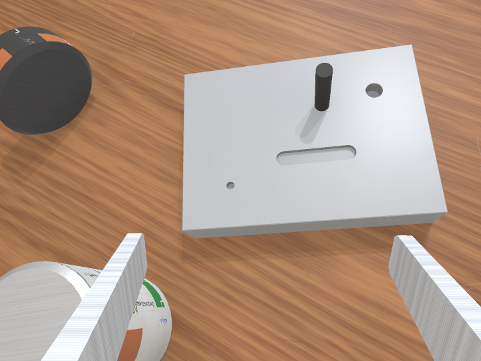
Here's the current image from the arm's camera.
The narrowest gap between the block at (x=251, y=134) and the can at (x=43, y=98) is 0.088m.
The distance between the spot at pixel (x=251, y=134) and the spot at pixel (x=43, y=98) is 0.175m.
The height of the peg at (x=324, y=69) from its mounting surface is 0.044m.
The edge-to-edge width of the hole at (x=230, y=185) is 0.006m.
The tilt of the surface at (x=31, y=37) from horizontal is 33°.
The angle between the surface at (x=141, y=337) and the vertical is 0°.
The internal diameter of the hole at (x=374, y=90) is 0.012m.
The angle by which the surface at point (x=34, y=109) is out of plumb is 0°.
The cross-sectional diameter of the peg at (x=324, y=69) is 0.011m.
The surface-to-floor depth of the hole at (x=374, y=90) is 0.010m.
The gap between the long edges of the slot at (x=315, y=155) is 0.011m.
